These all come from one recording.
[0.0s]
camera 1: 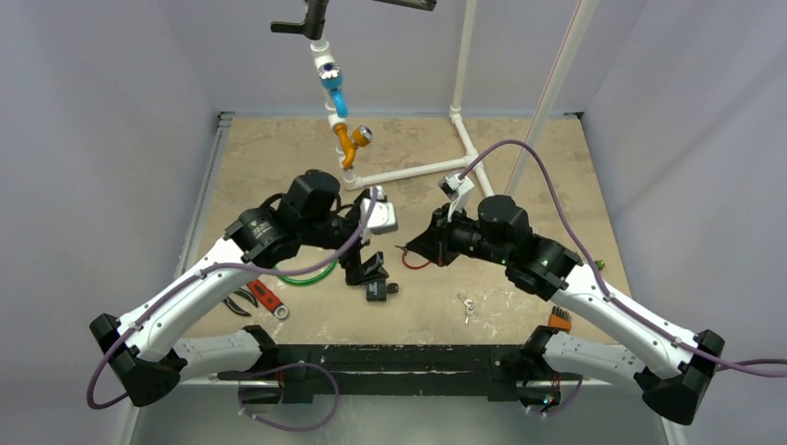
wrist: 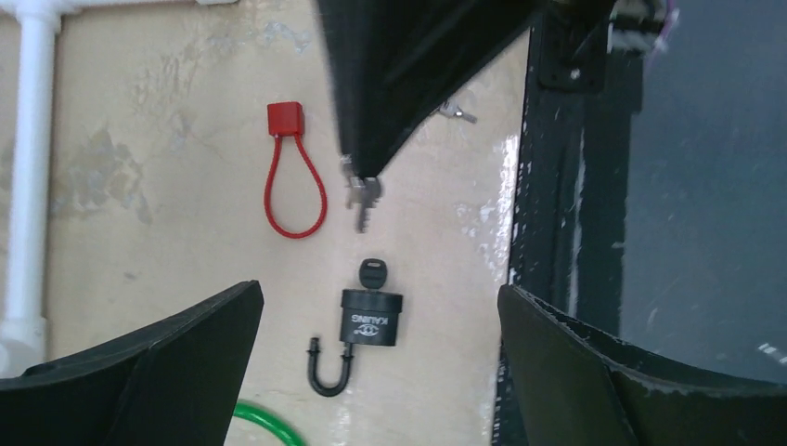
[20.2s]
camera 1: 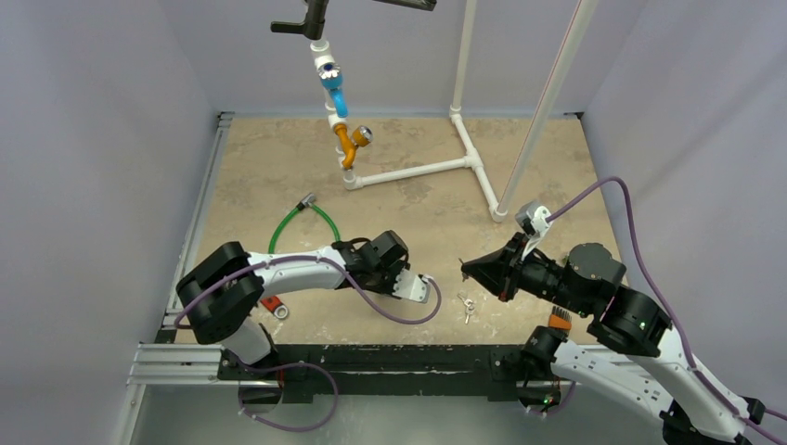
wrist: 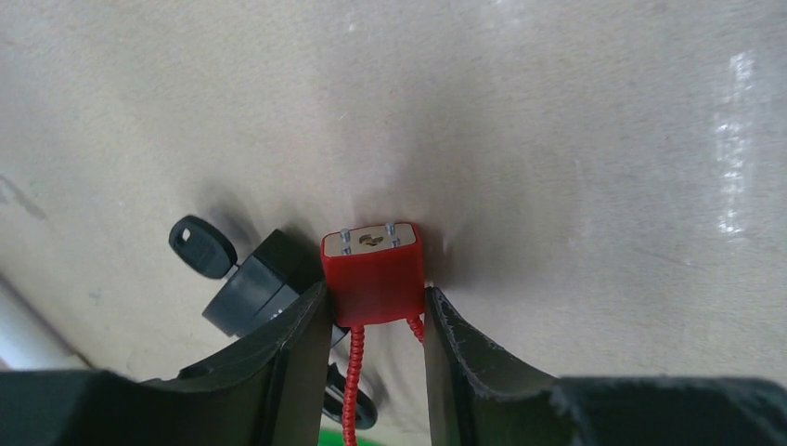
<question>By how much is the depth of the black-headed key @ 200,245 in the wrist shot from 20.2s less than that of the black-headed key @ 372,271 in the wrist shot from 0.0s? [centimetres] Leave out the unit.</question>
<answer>21.0</answer>
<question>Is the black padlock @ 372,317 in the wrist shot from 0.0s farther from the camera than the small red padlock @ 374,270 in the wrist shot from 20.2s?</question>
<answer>yes</answer>
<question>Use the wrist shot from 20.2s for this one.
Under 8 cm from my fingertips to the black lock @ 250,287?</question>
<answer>yes</answer>
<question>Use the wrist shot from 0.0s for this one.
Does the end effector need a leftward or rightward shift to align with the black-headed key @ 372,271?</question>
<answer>left</answer>
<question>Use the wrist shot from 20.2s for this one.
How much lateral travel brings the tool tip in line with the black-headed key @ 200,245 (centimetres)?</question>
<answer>left by 7.5</answer>
